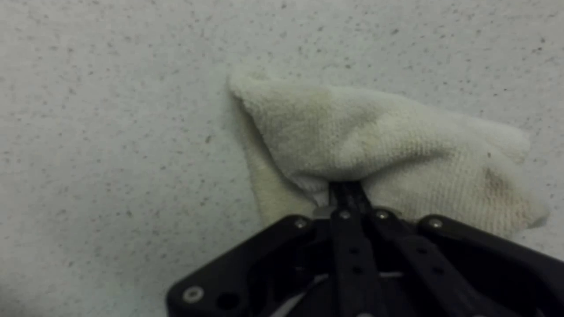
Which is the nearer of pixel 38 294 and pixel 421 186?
pixel 421 186

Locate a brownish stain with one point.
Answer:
(495, 182)

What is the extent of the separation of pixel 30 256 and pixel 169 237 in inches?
3.13

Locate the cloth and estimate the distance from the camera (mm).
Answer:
(387,128), 143 mm

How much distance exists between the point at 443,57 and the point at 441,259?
0.111m

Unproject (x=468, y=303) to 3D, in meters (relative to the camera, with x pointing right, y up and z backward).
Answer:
(0.042, -0.033, -0.074)

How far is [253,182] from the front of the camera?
6.71 inches

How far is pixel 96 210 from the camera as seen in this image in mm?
177

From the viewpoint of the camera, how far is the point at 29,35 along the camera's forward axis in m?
0.156

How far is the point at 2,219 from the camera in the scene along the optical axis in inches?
6.98

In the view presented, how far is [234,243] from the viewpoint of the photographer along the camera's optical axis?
0.183 m

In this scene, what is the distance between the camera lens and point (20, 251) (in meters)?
0.182

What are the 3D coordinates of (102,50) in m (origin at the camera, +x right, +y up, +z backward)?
(-0.089, 0.053, -0.158)

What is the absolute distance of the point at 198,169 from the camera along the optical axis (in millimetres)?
173

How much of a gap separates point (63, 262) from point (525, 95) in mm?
267

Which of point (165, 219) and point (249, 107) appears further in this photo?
point (165, 219)

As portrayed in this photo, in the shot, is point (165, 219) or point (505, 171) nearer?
point (505, 171)

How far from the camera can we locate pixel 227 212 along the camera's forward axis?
0.588 feet

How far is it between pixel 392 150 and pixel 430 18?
0.070 meters
